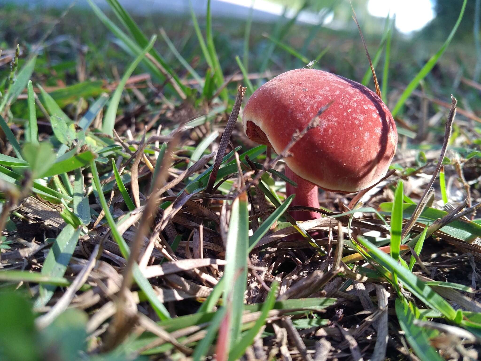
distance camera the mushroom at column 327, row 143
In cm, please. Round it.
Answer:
10 centimetres.
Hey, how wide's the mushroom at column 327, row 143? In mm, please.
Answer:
40 millimetres.
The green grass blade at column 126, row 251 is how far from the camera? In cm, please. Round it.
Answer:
9 centimetres.
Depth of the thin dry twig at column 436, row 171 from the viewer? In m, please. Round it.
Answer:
0.11 metres.
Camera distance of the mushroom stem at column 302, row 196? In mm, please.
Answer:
124 millimetres.
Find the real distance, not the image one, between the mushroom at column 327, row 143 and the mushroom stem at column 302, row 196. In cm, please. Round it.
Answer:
3 centimetres.
